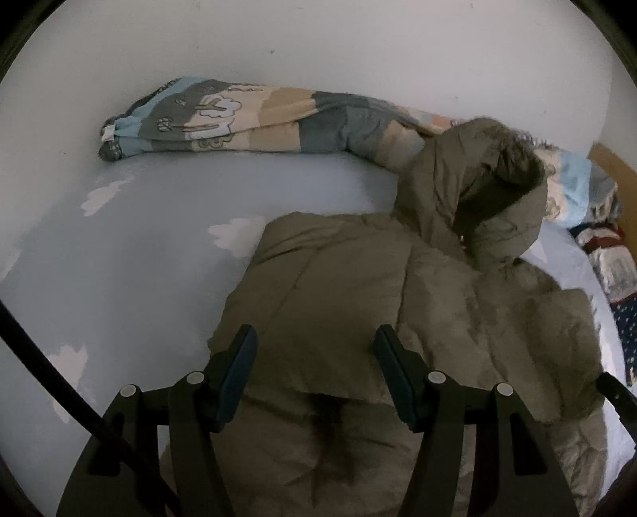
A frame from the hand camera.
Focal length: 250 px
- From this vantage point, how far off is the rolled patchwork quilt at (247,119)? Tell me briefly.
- About 45.2 centimeters from the camera.
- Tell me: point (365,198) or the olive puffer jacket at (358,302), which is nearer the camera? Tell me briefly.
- The olive puffer jacket at (358,302) is nearer the lens.
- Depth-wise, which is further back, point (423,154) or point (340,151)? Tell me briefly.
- Probably point (340,151).
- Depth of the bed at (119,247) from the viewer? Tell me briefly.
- Around 27.6 centimeters.
